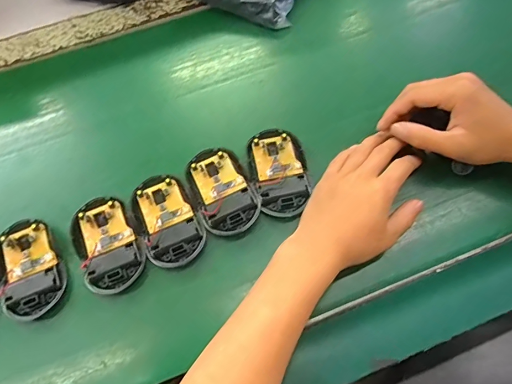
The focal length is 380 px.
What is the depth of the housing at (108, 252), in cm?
36.3
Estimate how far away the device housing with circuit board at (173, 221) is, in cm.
37.6
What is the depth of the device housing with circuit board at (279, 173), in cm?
38.9
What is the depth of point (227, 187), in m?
0.374
